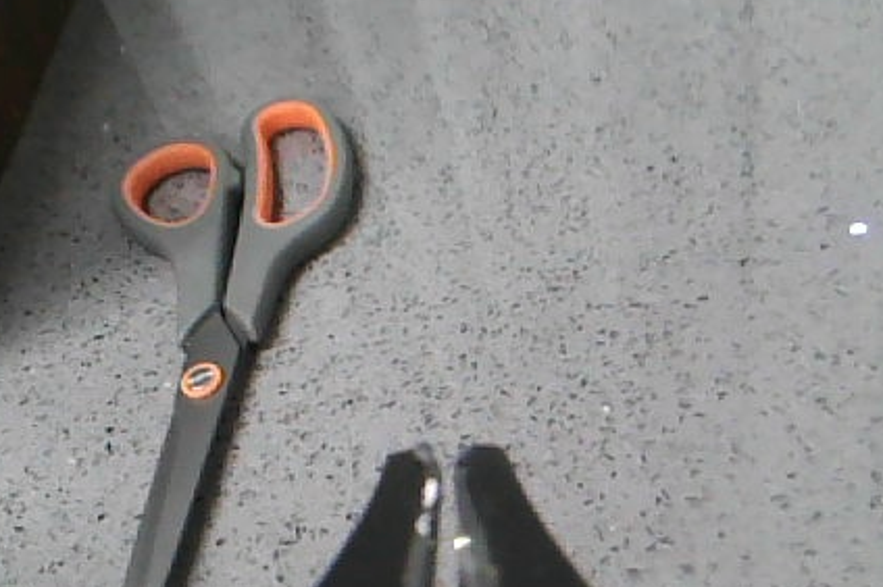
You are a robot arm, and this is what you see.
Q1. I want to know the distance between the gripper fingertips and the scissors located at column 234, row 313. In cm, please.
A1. Roughly 17.2 centimetres.

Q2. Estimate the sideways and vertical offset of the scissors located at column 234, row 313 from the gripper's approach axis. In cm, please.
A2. Left by 5.6 centimetres / down by 4.4 centimetres.

